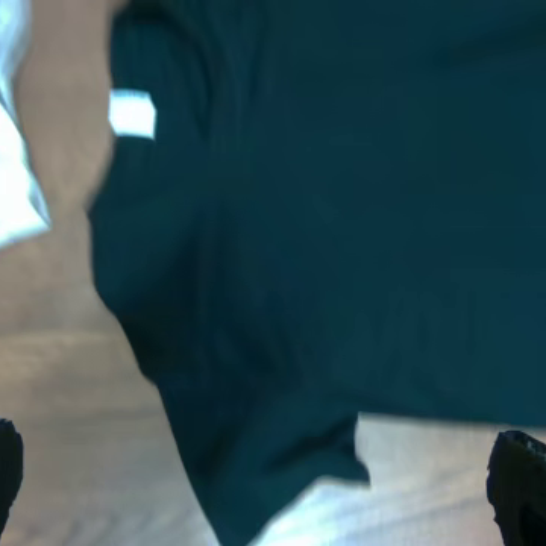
<question>How far ahead of your fingertips is the black garment at pixel (416, 222), counting only the way the gripper faces?</question>
<answer>339 mm</answer>
<question>The black garment at pixel (416, 222) — left of the gripper or not?</question>
<answer>no</answer>
